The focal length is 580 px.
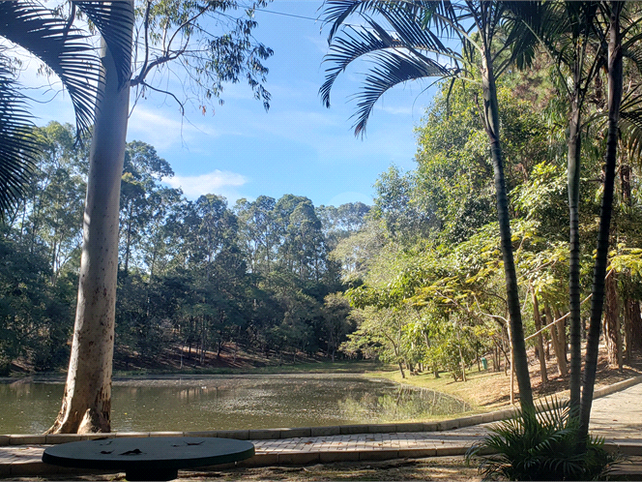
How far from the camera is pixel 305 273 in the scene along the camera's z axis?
158 ft

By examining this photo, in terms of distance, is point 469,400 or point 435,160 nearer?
point 469,400

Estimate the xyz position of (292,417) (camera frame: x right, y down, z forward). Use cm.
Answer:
(-60, 387, 1294)

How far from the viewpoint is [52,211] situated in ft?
109

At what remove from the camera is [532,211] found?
35.3 feet

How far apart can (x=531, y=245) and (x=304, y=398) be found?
956 centimetres

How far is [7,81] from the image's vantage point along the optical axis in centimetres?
461

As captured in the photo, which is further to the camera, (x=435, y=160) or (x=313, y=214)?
(x=313, y=214)

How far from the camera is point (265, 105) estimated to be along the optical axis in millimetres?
11000

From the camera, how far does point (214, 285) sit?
38600 mm

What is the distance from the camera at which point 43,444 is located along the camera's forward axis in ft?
20.6

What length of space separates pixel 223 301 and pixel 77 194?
10402mm

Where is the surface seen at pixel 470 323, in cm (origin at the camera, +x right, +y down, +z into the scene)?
(324, 179, 1239)

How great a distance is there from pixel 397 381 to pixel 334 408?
9.97m

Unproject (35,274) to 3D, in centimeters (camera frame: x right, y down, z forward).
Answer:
(-1347, 159, 2930)

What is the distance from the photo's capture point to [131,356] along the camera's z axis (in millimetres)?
35513

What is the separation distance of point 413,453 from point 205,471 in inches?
71.9

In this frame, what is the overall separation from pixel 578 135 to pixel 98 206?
5.59 meters

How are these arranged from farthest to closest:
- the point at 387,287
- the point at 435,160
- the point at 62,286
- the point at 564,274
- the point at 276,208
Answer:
the point at 276,208, the point at 62,286, the point at 435,160, the point at 387,287, the point at 564,274

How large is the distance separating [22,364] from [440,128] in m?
24.0

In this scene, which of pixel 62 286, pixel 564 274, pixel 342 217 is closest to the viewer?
pixel 564 274

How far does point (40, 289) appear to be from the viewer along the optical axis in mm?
29246

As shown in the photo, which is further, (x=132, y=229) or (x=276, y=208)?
(x=276, y=208)
